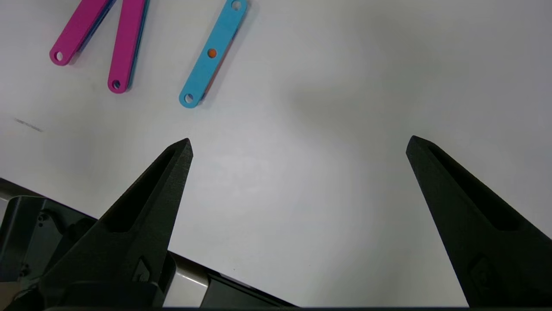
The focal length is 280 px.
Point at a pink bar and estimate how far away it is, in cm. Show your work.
Position in the image: (64, 49)
Endpoints: (67, 22), (87, 35)
Apparent size = sqrt((87 - 67)^2 + (35 - 22)^2) = 24 px
True size: about 2.3 cm
Distance = focal length * true size / apparent size = 280 * 2.3 / 24 = 26.8 cm
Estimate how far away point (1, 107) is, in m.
0.314
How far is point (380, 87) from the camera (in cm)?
27.9
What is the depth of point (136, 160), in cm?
31.2
